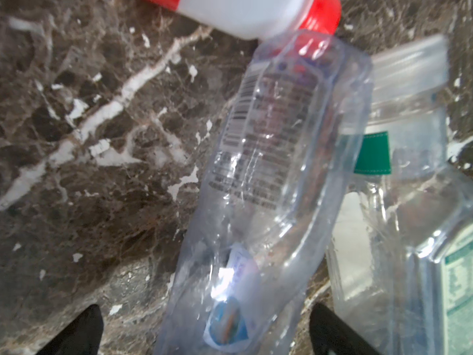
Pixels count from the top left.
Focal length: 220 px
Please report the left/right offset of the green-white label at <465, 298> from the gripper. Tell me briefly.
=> Around 12cm to the right.
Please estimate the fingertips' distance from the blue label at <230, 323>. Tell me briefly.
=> My estimate: 2cm.
